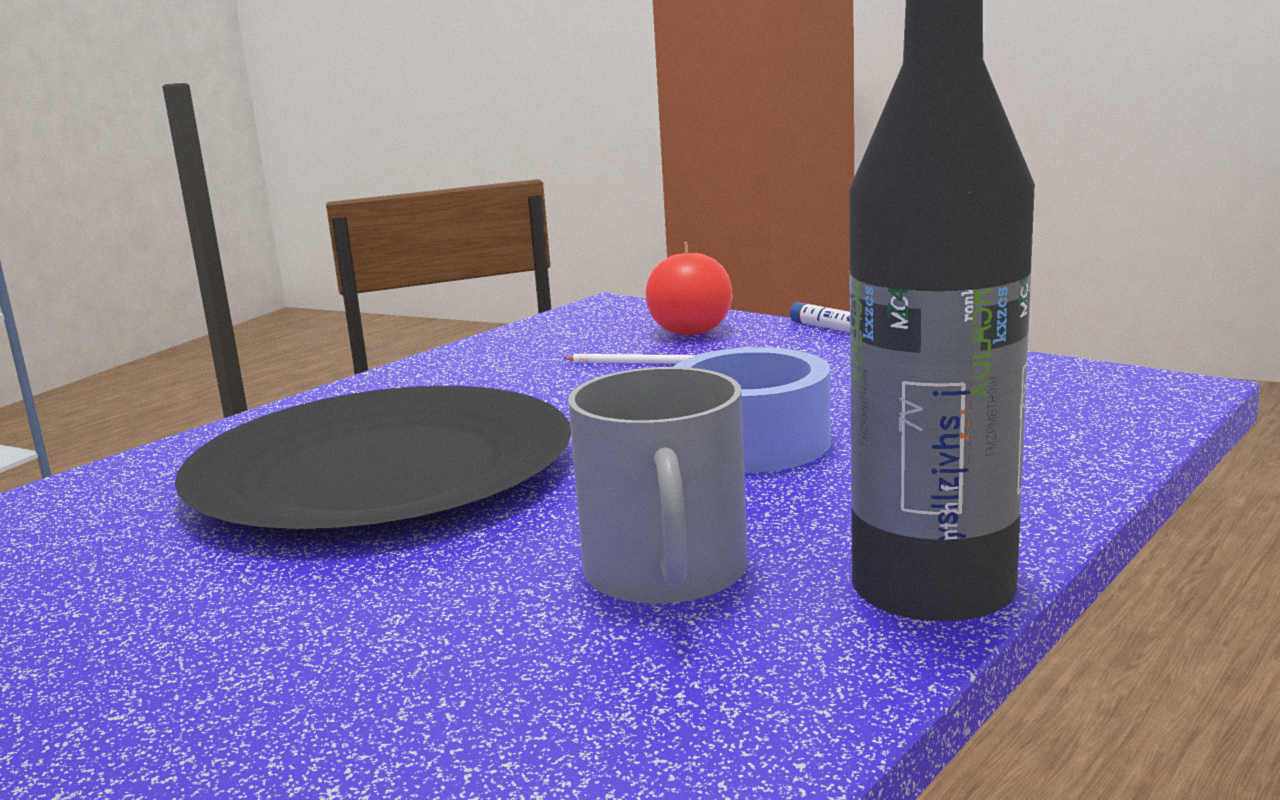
the mug at pixel (634, 472) z distance from camera ... 538 millimetres
the point at (753, 471) ↔ the pen at pixel (627, 358) distance ... 246 millimetres
depth at the plate at pixel (373, 457) ... 754 millimetres
